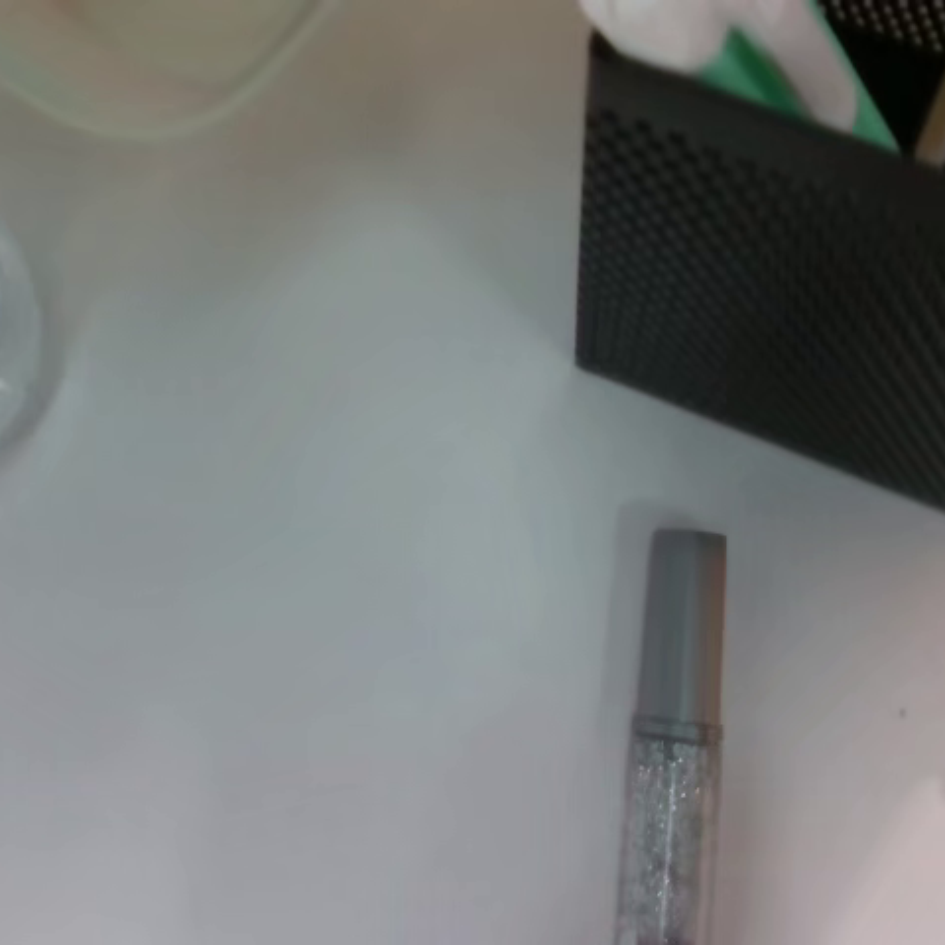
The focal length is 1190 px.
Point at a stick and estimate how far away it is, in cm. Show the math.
Position in the image: (668, 749)
Opposite edges: (631, 735), (721, 741)
Apparent size = sqrt((721 - 631)**2 + (741 - 735)**2) = 90 px
Actual size ~ 1.4 cm
Distance from the camera = focal length * actual size / apparent size = 1190 * 1.4 / 90 = 18.5 cm
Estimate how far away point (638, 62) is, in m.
0.100
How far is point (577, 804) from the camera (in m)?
0.195
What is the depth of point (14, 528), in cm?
22.0
